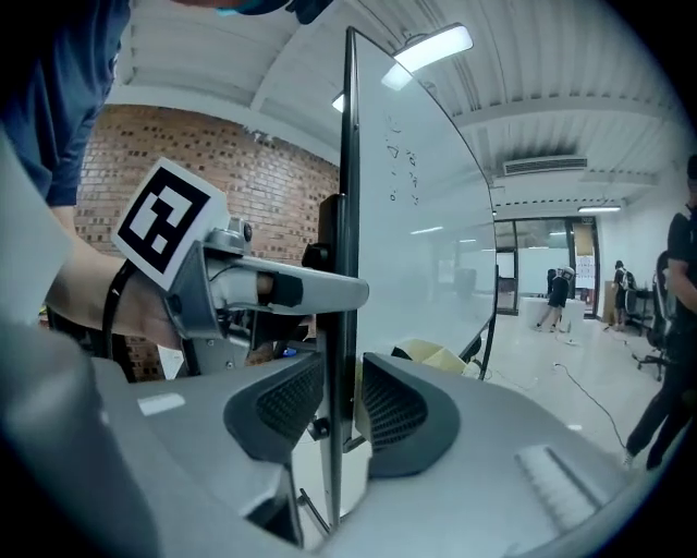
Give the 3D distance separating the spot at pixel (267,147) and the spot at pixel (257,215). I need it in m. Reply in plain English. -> The distance from the spot at pixel (267,147) to the spot at pixel (257,215) is 0.65 metres.
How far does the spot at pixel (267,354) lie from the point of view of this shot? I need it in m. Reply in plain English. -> The camera sees the spot at pixel (267,354) at a depth of 1.22 metres.
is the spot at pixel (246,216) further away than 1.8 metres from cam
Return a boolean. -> false
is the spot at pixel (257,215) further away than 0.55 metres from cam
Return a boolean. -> true
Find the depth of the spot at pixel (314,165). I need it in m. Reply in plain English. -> The spot at pixel (314,165) is at a depth of 1.50 metres.
